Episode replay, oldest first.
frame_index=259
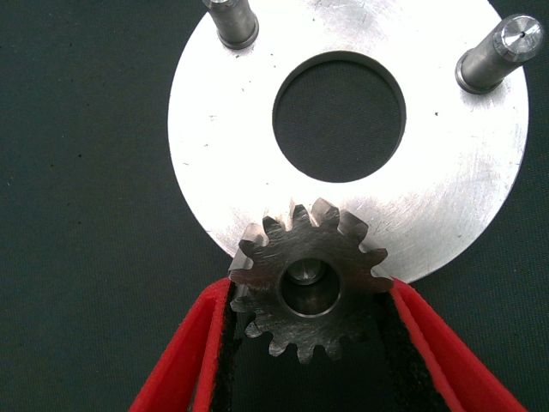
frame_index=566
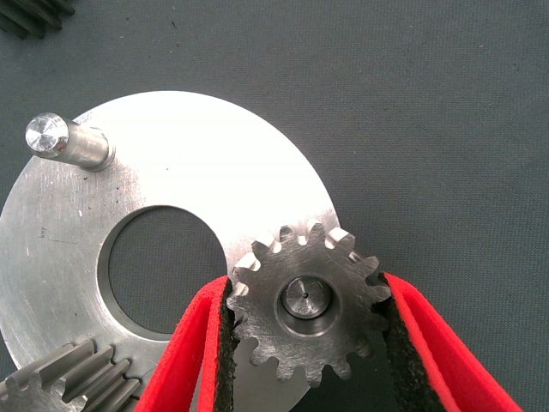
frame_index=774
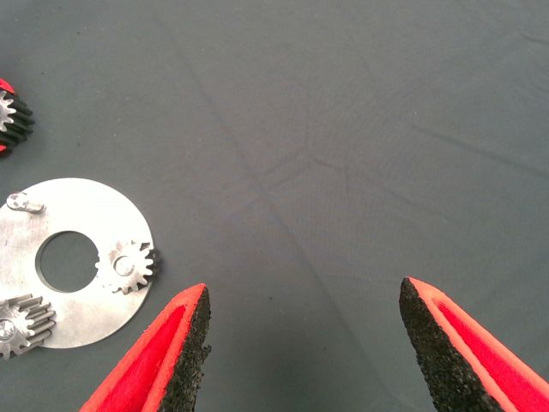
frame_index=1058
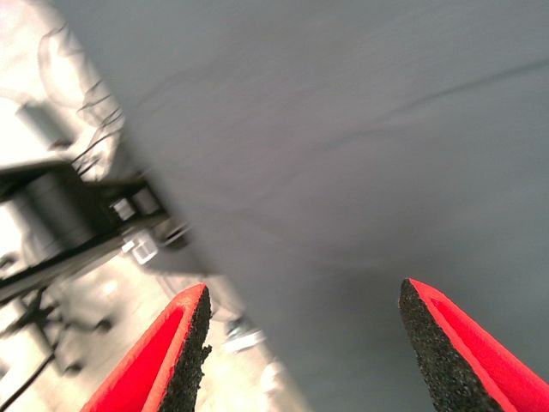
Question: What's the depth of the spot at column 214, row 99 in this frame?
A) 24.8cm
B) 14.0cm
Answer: A

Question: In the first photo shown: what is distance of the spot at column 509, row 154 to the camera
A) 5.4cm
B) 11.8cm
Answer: B

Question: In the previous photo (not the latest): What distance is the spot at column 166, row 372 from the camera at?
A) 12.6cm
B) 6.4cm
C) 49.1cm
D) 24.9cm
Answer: B

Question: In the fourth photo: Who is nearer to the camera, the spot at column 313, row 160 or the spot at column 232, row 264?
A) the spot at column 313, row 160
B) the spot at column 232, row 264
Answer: A

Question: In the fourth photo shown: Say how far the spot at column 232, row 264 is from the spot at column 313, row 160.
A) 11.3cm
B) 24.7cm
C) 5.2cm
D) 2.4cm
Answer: A

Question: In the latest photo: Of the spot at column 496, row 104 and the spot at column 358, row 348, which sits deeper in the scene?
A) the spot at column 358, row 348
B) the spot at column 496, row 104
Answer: A

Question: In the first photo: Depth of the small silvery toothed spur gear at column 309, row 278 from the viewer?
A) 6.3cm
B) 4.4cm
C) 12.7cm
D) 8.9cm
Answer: D

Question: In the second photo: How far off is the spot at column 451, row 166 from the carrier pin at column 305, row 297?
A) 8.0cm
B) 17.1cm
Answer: A

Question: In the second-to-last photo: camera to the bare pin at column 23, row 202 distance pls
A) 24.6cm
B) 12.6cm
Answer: A

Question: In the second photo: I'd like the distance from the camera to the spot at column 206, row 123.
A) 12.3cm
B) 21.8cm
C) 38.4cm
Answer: A

